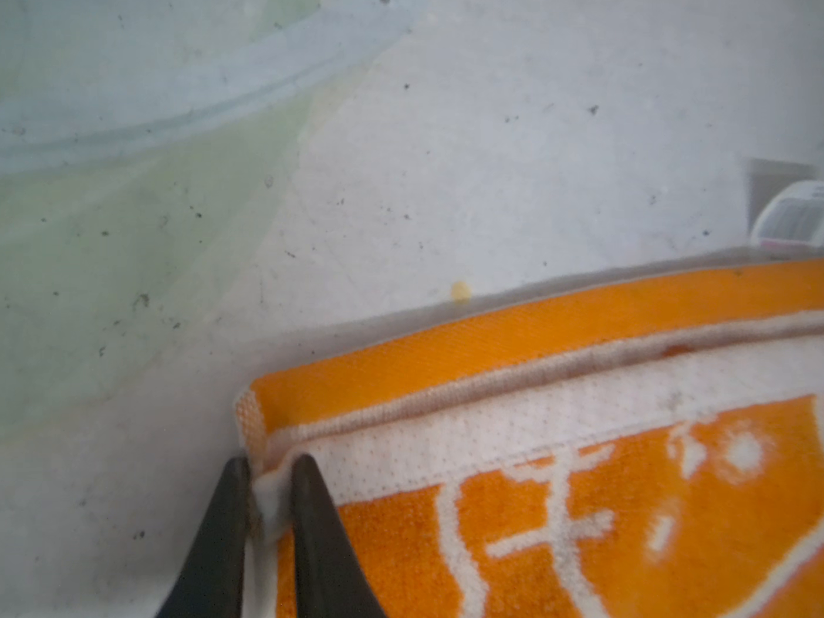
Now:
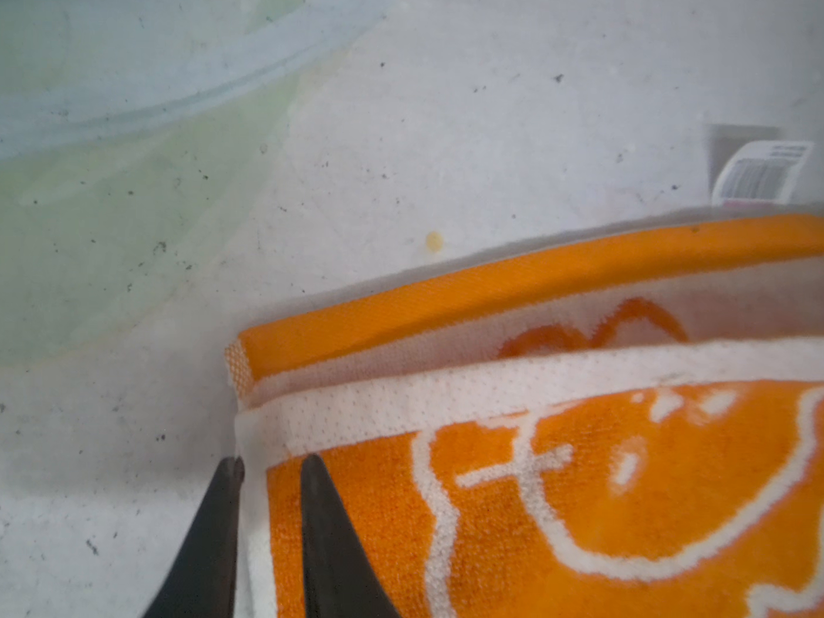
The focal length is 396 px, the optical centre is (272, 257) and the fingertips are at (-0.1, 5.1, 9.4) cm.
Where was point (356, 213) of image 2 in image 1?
[375, 260]
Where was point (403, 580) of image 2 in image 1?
out of view
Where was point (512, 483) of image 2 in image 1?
[546, 553]
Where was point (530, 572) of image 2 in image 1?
out of view
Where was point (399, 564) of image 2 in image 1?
out of view
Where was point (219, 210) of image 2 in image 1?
[215, 255]
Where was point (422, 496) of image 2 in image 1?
[450, 570]
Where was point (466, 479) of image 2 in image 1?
[497, 549]
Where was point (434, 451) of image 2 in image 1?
[461, 513]
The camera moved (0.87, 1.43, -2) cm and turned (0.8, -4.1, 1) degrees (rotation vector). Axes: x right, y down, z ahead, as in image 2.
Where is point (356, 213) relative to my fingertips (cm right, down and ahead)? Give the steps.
Same point in image 1: (375, 260)
Lens distortion: small, but non-square pixels can throw off triangulation
Depth by eye ≈ 12.4 cm
Right of the camera = (x - centre x) × depth / focal length = (356 - 272) × 12.4 / 396 = 2.6 cm
Down from the camera = (y - centre y) × depth / focal length = (213 - 257) × 12.4 / 396 = -1.4 cm
From the fingertips = (right, down, depth) - fingertips = (2.6, -1.4, 12.4) - (-0.1, 5.1, 9.4) = (2.7, -6.5, 3.0) cm
Is that point where the fingertips would close? no
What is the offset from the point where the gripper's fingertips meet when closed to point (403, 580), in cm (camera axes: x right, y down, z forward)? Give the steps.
Same point in image 1: out of view, so can't triangulate
Depth by eye ≈ 11.5 cm
Right of the camera ≈ 3.8 cm
Down from the camera ≈ 8.8 cm
From the fingertips = (right, down, depth) - fingertips = (3.8, 8.8, 11.5) - (-0.1, 5.1, 9.4) = (3.9, 3.7, 2.1) cm
Is that point where the fingertips would close? no
